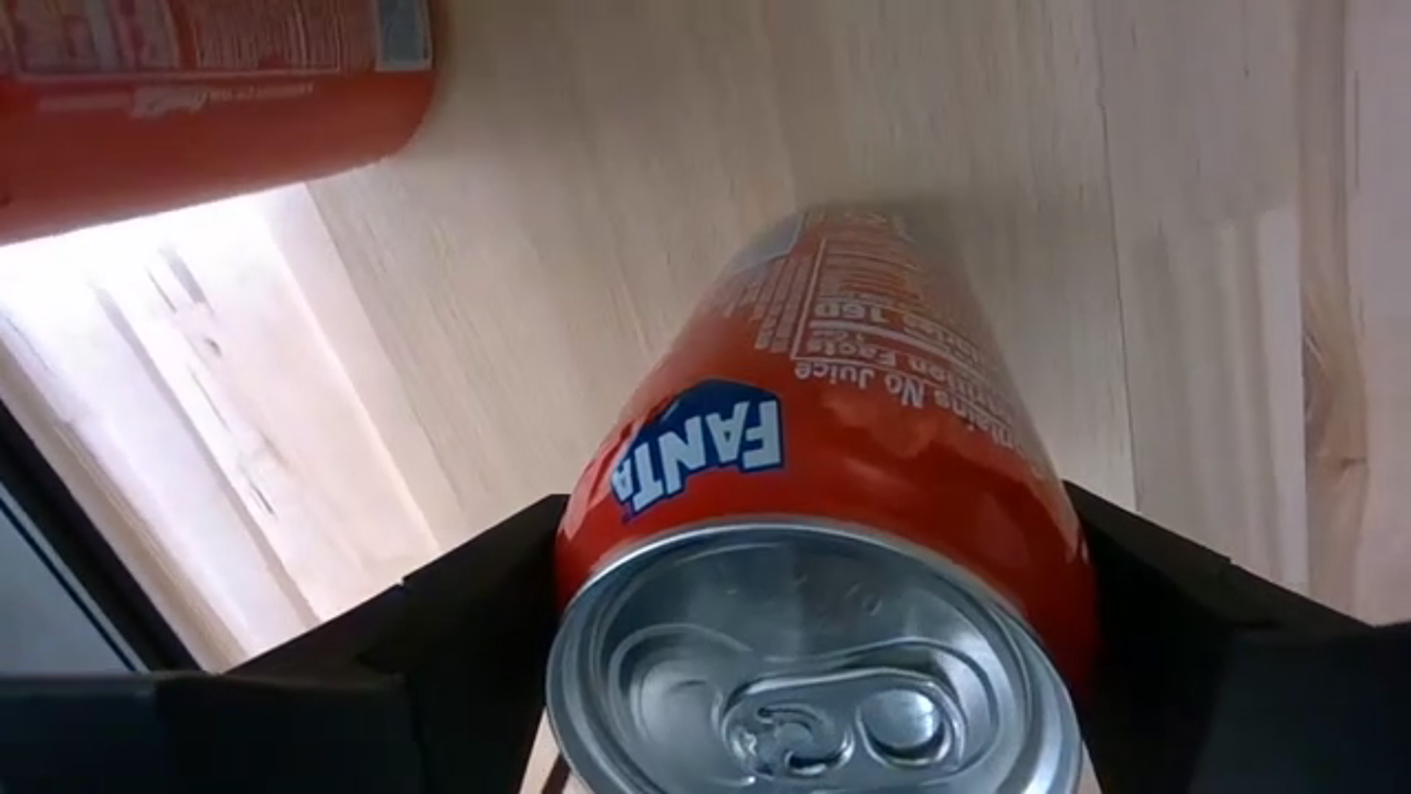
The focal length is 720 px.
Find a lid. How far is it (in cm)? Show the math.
Location: (785, 658)
Opposite edges: (552, 658), (1046, 658)
Span in the image = 1046 - 552 = 494 px
Actual span ≈ 5.2 cm
Depth = focal length * actual span / span in the image = 720 * 5.2 / 494 = 7.6 cm
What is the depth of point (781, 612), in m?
0.074
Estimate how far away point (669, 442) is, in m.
0.078
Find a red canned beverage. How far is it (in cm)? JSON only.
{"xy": [830, 616], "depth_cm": 7.3}
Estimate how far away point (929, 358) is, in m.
0.088
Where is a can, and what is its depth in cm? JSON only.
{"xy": [184, 100], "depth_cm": 10.5}
